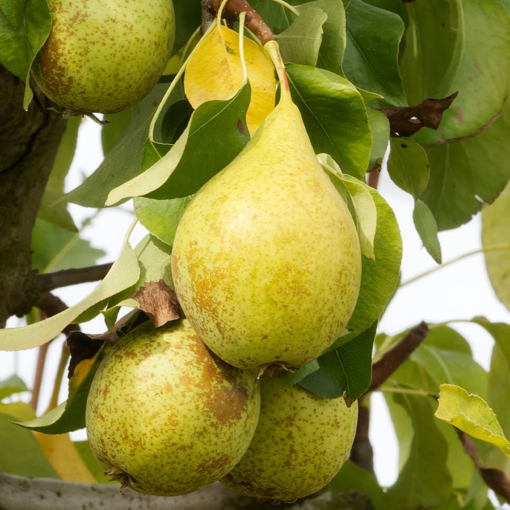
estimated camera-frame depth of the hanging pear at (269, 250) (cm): 40.1
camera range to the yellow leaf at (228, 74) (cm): 45.8
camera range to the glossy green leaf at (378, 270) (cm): 46.0
